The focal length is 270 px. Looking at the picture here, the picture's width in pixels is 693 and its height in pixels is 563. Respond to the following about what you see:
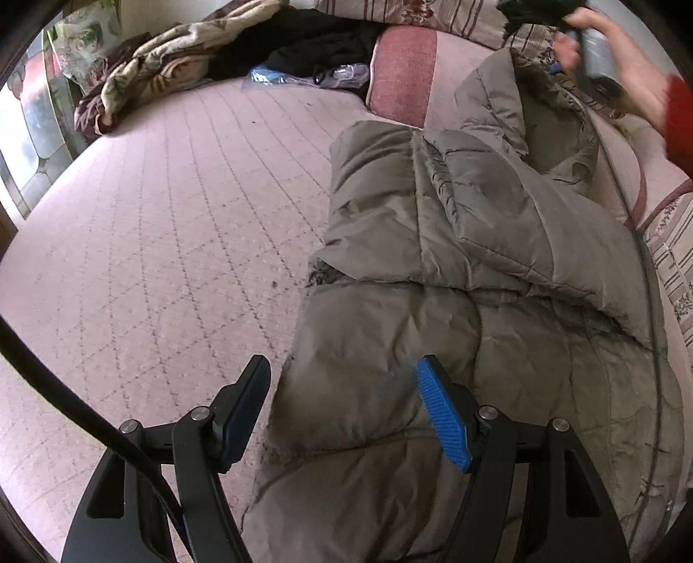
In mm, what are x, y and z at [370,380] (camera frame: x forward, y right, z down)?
(110, 11, 39)

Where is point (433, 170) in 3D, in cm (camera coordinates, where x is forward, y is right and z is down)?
(16.9, 6.2, -8.5)

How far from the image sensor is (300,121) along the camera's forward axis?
1.035ft

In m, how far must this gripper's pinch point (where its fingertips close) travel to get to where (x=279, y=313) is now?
0.059

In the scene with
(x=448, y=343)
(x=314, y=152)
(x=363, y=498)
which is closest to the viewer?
(x=363, y=498)

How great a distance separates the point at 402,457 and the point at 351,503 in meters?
0.030

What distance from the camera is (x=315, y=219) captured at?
0.215 meters

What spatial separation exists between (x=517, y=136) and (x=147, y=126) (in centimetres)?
57.7

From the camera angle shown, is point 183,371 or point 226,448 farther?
point 183,371

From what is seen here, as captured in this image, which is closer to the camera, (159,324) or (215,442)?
(215,442)

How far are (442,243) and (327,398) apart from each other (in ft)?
0.325

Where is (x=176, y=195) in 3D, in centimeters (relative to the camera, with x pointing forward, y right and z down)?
(21.5, -16.8, -9.4)

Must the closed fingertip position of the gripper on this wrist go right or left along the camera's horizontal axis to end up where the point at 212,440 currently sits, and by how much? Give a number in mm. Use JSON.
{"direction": "left", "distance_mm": 39}

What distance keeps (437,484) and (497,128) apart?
1.214 ft

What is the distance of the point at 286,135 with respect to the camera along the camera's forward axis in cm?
29.2

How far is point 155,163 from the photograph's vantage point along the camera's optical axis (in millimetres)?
244

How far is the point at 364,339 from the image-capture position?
120 millimetres

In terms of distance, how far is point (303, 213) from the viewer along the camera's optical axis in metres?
0.218

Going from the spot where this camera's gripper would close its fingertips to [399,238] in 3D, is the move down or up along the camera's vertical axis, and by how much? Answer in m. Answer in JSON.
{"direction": "up", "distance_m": 0.063}

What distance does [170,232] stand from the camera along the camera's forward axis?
0.622 feet

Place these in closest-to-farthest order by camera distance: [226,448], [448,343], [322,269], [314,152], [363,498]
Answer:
[226,448] → [363,498] → [448,343] → [322,269] → [314,152]

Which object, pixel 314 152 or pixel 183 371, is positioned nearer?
pixel 183 371

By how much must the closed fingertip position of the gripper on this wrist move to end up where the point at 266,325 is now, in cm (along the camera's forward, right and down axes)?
(3.0, -4.9, -1.3)

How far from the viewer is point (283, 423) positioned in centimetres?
10.0

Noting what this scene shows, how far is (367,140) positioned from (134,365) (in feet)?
0.791

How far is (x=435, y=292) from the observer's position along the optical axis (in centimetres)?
14.2

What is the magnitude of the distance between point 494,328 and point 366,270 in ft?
0.278
